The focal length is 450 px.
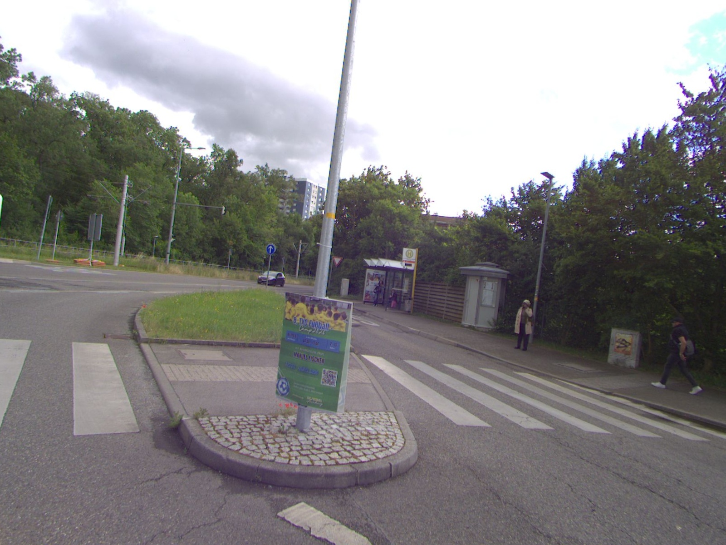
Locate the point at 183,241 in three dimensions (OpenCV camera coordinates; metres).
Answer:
(-28.03, -4.68, 70.39)

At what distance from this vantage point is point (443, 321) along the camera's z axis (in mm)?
21486

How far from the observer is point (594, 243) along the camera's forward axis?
14397 mm

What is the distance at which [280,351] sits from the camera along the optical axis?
8.59m

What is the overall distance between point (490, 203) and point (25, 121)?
60511 mm

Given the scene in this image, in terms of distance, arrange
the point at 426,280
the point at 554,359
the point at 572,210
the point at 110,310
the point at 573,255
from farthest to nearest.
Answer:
the point at 426,280 > the point at 572,210 > the point at 573,255 > the point at 554,359 > the point at 110,310

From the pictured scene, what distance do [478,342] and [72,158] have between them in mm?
63412

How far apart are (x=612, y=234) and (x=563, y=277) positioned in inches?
122

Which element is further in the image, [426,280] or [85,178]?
[85,178]

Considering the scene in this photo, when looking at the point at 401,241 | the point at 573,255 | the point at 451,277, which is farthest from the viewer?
the point at 401,241

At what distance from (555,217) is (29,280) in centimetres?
1988

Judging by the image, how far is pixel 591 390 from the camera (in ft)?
33.0

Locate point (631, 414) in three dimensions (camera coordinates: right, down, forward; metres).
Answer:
(4.90, 2.50, 8.09)

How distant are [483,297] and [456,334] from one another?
3113 mm

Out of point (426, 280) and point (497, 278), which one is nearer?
point (497, 278)

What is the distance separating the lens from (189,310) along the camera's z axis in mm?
11075

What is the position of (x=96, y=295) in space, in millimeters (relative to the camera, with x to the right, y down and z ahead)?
(-8155, 692, 13745)

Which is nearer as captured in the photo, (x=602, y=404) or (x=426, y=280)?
(x=602, y=404)

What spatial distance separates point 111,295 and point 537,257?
16037 millimetres

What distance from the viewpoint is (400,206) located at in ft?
113

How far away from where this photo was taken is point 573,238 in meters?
14.9

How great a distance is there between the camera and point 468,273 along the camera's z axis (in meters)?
18.9

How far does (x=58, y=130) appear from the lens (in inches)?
2214
